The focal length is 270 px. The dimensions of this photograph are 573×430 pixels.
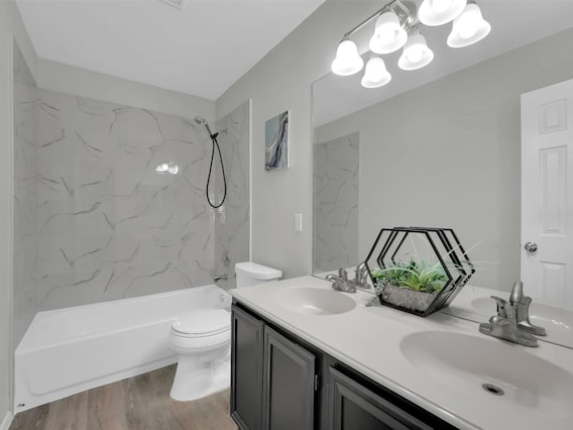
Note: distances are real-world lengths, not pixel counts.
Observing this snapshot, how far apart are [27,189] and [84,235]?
0.59 metres

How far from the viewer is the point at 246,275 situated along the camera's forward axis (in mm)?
2056

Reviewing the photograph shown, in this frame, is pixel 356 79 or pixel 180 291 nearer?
pixel 356 79

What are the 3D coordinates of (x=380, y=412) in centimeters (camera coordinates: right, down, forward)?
(23, 47, 65)

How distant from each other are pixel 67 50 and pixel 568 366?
333 cm

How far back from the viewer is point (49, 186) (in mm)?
2367

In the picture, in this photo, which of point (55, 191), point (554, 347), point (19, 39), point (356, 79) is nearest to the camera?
point (554, 347)

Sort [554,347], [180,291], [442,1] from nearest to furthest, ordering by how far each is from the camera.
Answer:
[554,347]
[442,1]
[180,291]

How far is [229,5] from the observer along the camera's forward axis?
170 centimetres

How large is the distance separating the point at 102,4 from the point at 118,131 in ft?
3.75

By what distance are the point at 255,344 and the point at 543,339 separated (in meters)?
0.98

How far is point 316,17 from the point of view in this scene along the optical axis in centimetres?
170

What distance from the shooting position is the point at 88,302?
8.23 ft

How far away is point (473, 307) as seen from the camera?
995 millimetres

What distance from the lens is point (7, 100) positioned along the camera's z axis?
5.29ft

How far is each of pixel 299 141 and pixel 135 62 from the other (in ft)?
5.47

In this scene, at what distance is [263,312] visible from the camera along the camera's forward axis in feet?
3.60

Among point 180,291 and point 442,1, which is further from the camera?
point 180,291

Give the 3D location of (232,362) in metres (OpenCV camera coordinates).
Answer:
(-0.27, 0.73, 1.37)

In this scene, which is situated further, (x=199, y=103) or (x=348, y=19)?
(x=199, y=103)

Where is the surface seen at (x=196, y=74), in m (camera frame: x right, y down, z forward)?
(-0.83, -1.30, 2.55)

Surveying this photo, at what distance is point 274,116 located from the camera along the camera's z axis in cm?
205

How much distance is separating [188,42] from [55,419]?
2.63 m
